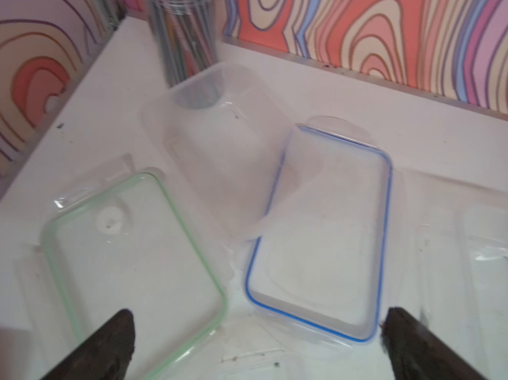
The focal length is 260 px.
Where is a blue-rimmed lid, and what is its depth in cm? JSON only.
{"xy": [315, 265], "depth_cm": 30.3}
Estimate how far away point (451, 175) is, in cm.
37.6
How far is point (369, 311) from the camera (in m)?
0.289
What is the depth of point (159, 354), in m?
0.253
